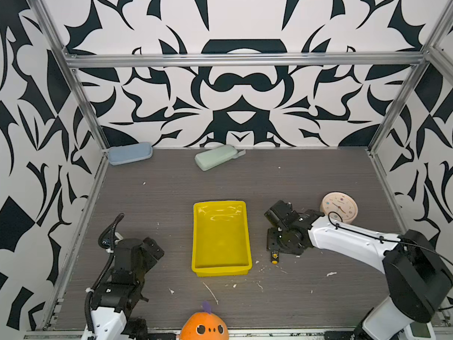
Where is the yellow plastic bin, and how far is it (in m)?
(221, 247), 0.938 m
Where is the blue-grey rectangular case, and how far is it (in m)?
(122, 154), 1.190 m
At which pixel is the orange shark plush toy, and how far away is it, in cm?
(203, 336), 69.6 cm
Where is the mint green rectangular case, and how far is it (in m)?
(206, 161), 1.164 m
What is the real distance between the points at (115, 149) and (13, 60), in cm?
50.3
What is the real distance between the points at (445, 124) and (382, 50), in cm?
31.6
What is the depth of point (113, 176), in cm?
117.3
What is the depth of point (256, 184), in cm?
111.5
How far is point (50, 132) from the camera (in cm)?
90.0
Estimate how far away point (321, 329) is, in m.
0.786
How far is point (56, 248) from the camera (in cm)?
93.1
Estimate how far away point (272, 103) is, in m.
1.105
